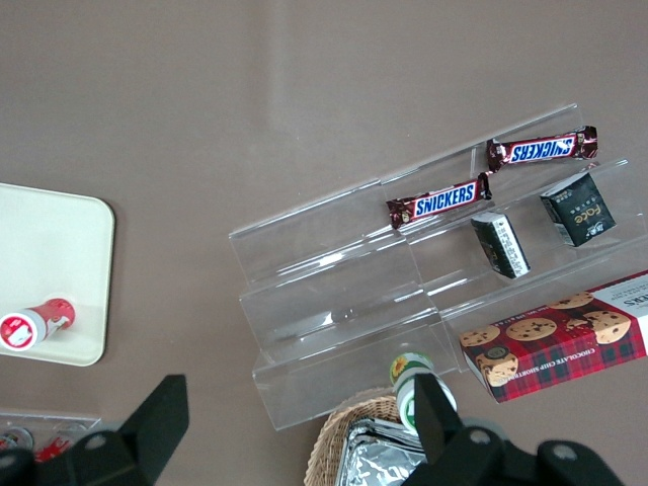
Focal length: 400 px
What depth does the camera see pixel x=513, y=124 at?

0.565 m

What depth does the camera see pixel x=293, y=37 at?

0.553 m

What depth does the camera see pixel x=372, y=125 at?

0.566 m

